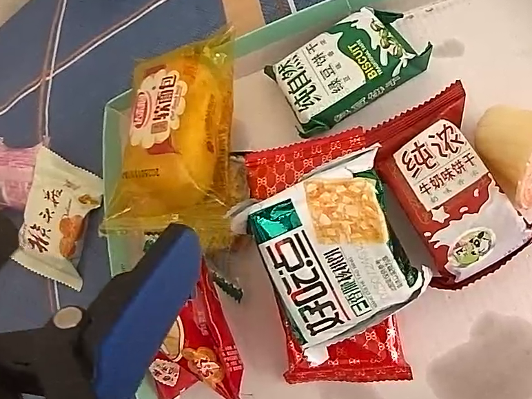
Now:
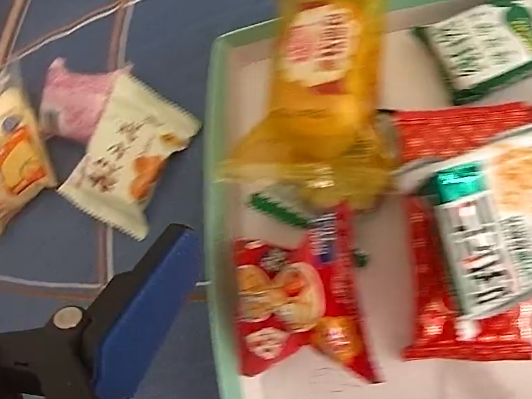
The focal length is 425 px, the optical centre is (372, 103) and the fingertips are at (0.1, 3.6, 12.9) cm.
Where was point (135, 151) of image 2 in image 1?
[59, 214]
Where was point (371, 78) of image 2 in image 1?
[217, 127]
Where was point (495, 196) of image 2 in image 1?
[311, 231]
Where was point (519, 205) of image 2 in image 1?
[336, 237]
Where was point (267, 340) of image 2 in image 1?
[161, 370]
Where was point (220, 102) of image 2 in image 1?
[109, 164]
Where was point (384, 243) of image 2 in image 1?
[254, 278]
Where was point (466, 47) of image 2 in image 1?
[303, 81]
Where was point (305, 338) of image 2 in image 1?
[185, 367]
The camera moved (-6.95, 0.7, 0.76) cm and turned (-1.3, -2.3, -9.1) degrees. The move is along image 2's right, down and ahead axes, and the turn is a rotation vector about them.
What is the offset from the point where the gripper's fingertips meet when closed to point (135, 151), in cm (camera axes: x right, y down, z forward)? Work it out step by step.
Same point in image 1: (59, 214)
Lens distortion: too large to triangulate
Depth ≈ 22.4 cm
Right of the camera ≈ -14.1 cm
Down from the camera ≈ 2.8 cm
Offset = (right, down, depth) - fingertips = (-14.1, 2.8, 22.4) - (0.1, 3.6, 12.9) = (-14.2, -0.8, 9.5) cm
Would the fingertips close on that exact spot? no
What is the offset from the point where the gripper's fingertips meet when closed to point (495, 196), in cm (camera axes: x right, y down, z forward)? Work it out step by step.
Same point in image 1: (311, 231)
Lens distortion: small
Corrected for the turn = (311, 231) rotated by (1.3, 2.3, 9.1) degrees = (310, 210)
Disparity in x = 310 - 495 = -185 px
Pixels from centre = 310 - 372 = -62 px
Depth = (focal length × move right - pixels from centre × move ahead) / disparity = (425 × (-6.95) - (-62) × 0.76) / (-185) = (-2953.75 - (-47.12)) / (-185) = -2906.63 / (-185) = 15.7 cm
Right of the camera ≈ 4.8 cm
Down from the camera ≈ 3.6 cm
Offset = (right, down, depth) - fingertips = (4.8, 3.6, 15.7) - (0.1, 3.6, 12.9) = (4.7, 0.0, 2.8) cm
Would the fingertips close on that exact spot? no
